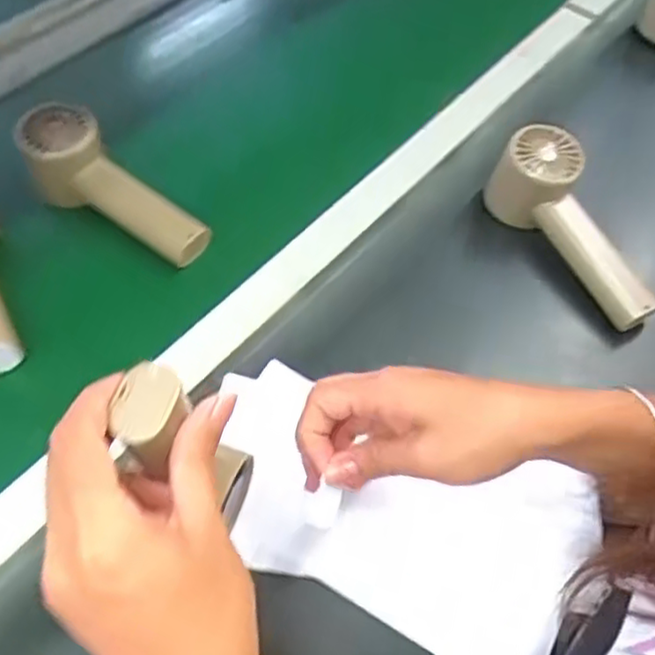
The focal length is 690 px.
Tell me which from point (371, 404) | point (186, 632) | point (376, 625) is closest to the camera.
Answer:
point (186, 632)

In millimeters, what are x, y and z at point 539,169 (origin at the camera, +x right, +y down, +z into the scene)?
(152, -114, 497)

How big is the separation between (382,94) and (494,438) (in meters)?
0.84

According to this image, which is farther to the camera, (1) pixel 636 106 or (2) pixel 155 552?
(1) pixel 636 106

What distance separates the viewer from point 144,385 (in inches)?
10.79

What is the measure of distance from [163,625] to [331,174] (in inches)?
45.24

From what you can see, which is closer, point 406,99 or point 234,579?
point 234,579

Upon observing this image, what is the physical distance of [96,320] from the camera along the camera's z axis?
878mm

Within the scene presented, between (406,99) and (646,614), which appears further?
(406,99)

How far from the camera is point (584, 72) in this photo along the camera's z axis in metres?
0.60

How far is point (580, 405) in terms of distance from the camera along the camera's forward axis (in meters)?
0.35

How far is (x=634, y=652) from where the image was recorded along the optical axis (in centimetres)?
24.7

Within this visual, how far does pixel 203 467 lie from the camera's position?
10.94 inches

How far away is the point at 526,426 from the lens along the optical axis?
336 millimetres

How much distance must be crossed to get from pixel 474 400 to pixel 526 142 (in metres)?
0.24

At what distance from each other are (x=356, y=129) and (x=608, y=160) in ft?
1.67

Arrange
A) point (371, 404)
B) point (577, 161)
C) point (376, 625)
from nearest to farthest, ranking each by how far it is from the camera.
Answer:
point (371, 404) < point (376, 625) < point (577, 161)

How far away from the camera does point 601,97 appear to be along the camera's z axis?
0.64 meters

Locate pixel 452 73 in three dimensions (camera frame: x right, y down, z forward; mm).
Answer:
(180, -366, 991)

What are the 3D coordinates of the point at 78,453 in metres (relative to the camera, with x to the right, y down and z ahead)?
(-0.089, 0.045, 0.249)

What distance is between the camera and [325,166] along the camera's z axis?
1299mm
